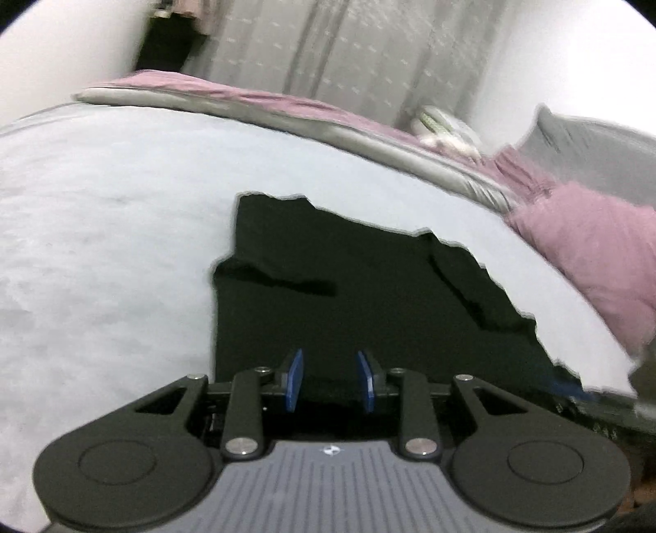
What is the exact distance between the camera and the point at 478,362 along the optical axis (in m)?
0.261

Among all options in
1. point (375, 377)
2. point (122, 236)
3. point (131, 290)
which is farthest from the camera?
point (122, 236)

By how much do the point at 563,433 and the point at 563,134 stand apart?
65.60 inches

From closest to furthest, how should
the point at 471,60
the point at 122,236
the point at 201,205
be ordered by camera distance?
the point at 122,236, the point at 201,205, the point at 471,60

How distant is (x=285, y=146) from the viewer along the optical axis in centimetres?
70.5

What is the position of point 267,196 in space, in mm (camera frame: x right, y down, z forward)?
(-83, -113, 383)

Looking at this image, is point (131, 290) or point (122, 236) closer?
point (131, 290)

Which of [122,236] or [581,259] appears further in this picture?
[581,259]

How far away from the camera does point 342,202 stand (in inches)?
19.21

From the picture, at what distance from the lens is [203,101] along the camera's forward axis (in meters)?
0.803

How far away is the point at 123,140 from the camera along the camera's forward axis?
45.3 centimetres

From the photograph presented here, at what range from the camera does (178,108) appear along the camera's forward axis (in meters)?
0.798

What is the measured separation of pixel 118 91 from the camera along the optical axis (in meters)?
0.728

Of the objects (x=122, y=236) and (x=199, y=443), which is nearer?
(x=199, y=443)

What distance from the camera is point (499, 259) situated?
21.41 inches

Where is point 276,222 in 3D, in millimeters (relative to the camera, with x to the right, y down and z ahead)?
(-62, -67, 333)

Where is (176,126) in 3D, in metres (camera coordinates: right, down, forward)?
(-0.390, -0.393, 0.621)

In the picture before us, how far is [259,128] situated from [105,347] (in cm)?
84.9

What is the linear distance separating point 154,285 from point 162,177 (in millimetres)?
239

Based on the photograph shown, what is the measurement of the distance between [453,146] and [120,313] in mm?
1194

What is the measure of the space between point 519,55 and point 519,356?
96.47 inches

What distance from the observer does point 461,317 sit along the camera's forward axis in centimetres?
31.7

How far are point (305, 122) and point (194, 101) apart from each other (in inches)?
15.13
